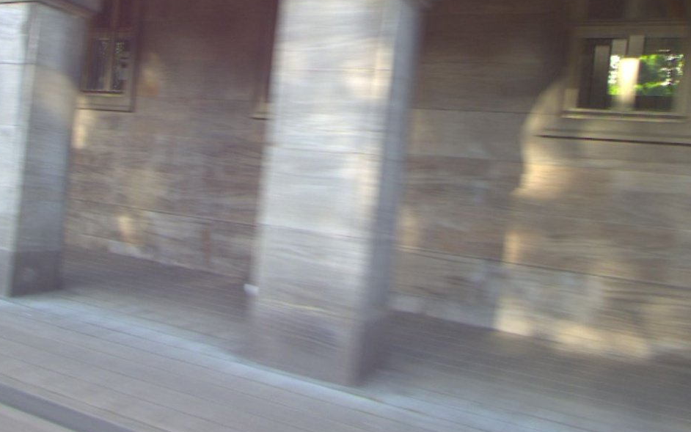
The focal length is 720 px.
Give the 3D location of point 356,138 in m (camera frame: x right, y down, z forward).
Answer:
(0.07, -0.55, 5.45)

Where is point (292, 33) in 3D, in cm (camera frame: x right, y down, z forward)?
(-43, -139, 569)

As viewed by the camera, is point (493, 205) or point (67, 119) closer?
point (67, 119)

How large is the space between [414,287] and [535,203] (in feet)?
5.36

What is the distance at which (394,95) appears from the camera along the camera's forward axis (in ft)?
18.2

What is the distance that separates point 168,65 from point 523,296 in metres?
5.67

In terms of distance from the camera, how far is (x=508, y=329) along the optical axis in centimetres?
844

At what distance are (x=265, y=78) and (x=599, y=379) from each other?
17.5 feet

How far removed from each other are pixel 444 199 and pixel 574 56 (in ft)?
6.80

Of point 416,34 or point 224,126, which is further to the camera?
point 224,126

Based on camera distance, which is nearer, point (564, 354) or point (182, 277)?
point (564, 354)

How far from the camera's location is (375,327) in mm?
5700

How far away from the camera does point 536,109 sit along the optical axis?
27.5 ft

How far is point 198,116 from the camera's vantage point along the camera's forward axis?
32.8ft

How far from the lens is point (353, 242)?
214 inches

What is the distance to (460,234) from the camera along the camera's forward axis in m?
8.66

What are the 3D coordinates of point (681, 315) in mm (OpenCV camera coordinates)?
(3274, 943, 7860)

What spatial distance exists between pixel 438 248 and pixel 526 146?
1471 mm

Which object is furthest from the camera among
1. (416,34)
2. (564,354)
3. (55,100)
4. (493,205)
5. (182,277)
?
(182,277)

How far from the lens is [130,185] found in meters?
10.4

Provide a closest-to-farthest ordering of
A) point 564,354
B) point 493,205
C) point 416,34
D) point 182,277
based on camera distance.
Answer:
point 416,34 → point 564,354 → point 493,205 → point 182,277

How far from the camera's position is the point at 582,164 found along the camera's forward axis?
8226mm

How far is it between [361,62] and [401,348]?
9.29ft
